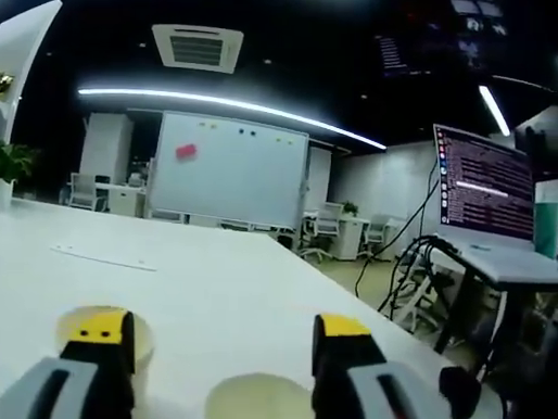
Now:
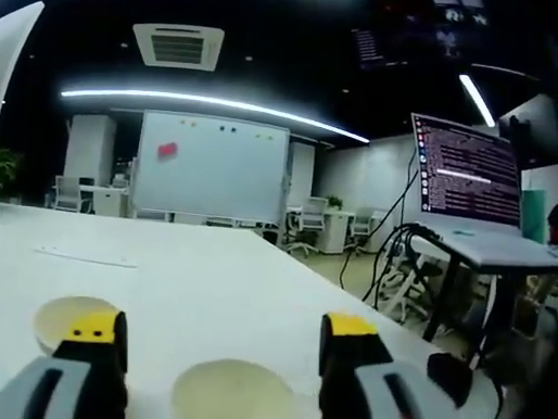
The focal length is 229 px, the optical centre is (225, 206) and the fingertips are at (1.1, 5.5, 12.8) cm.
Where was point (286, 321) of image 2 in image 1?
[302, 332]
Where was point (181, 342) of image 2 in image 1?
[200, 349]
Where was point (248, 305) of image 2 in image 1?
[264, 313]
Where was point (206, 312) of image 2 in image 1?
[224, 319]
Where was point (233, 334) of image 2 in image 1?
[251, 343]
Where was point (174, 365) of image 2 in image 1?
[194, 371]
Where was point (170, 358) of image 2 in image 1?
[190, 365]
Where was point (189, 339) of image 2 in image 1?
[208, 346]
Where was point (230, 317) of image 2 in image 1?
[247, 325]
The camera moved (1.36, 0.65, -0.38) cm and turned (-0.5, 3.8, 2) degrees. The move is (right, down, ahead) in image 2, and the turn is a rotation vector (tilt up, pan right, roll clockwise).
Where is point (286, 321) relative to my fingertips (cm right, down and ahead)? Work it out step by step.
In image 1: (302, 332)
Lens distortion: too large to triangulate
Estimated depth ≈ 31.5 cm
Right of the camera ≈ 9.5 cm
Down from the camera ≈ 17.9 cm
From the fingertips = (right, down, depth) - fingertips = (9.5, 17.9, 31.5) - (1.1, 5.5, 12.8) = (8.4, 12.4, 18.7) cm
Would the fingertips close on that exact spot? no
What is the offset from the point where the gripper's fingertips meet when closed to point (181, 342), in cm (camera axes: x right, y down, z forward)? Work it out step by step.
In image 1: (200, 349)
Lens distortion: too large to triangulate
Estimated depth ≈ 24.5 cm
Right of the camera ≈ -5.4 cm
Down from the camera ≈ 16.9 cm
From the fingertips = (right, down, depth) - fingertips = (-5.4, 16.9, 24.5) - (1.1, 5.5, 12.8) = (-6.5, 11.4, 11.7) cm
Would the fingertips close on that exact spot? no
